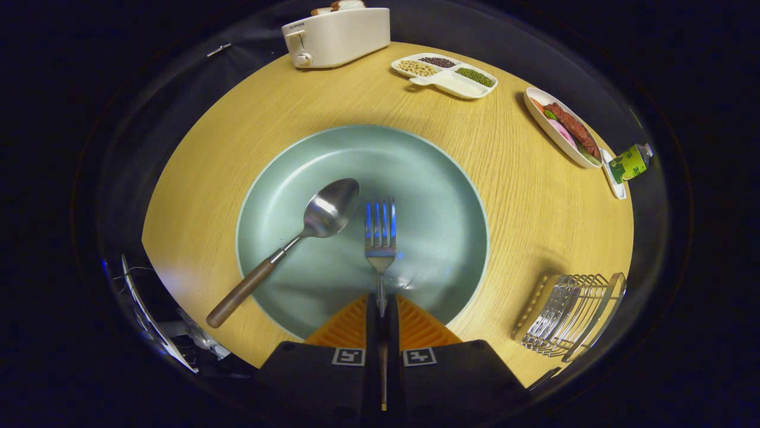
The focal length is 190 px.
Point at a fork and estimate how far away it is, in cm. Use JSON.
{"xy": [381, 223], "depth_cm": 15.5}
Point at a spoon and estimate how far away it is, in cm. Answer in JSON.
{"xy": [331, 208], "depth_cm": 15.5}
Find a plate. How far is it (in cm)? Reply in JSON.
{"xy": [399, 165], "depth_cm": 16.6}
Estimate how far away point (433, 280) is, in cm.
14.7
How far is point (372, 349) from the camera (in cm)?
7.3
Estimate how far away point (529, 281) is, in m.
0.151
